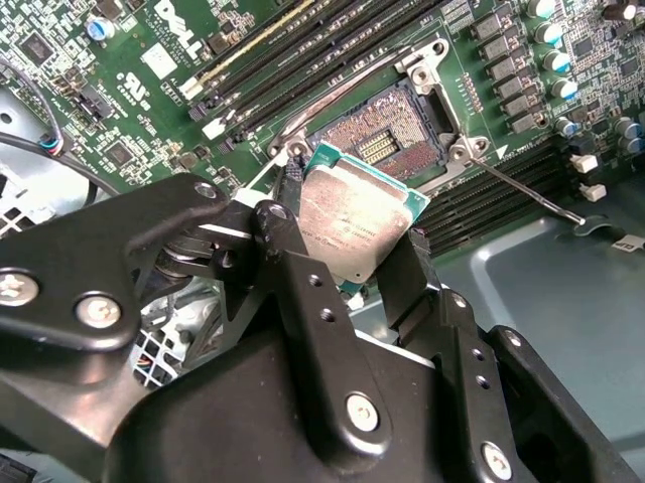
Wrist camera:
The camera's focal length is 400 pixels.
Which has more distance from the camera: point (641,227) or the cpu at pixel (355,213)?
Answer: point (641,227)
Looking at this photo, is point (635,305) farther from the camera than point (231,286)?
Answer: Yes
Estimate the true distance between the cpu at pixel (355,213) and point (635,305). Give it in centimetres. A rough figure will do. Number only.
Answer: 14
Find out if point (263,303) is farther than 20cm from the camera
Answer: No
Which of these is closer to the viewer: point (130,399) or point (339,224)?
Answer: point (130,399)
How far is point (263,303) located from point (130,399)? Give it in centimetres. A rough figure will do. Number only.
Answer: 4
